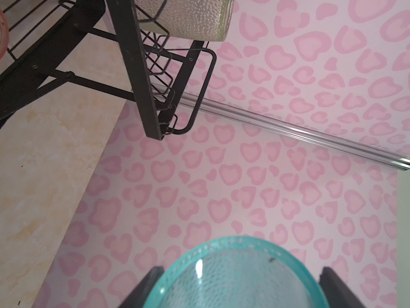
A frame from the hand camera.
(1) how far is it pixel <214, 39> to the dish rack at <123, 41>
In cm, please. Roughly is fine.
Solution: 11 centimetres
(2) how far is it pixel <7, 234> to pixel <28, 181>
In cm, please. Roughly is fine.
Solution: 9 centimetres
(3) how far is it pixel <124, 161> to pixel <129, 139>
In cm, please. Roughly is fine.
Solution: 7 centimetres
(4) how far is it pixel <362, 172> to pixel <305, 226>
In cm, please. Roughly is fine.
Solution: 28 centimetres
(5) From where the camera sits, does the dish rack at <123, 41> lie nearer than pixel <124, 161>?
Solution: yes
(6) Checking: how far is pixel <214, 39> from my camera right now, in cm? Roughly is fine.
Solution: 24 centimetres
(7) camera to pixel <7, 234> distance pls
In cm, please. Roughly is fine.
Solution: 44 centimetres
